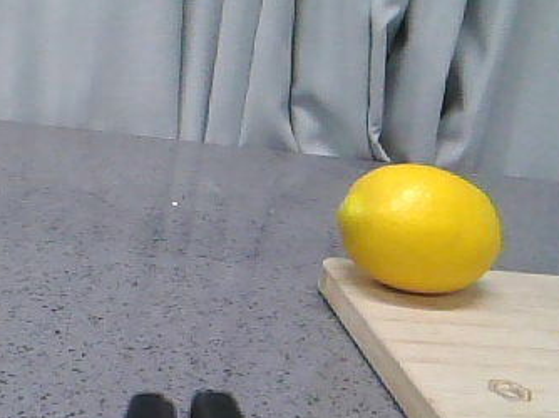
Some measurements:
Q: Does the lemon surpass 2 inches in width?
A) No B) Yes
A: B) Yes
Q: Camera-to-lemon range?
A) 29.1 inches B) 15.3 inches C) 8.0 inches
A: B) 15.3 inches
